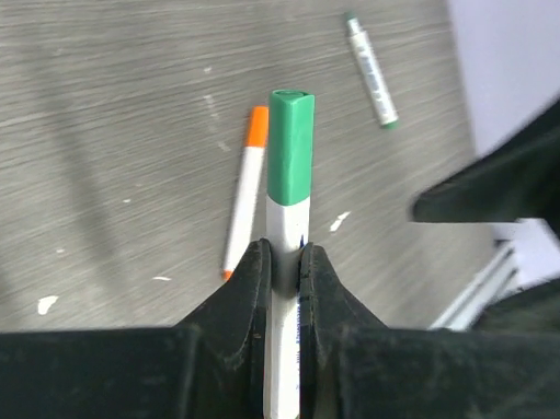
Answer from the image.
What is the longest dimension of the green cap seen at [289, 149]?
0.030 m
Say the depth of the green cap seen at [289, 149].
0.126 m
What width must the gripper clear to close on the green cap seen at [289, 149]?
0.012 m
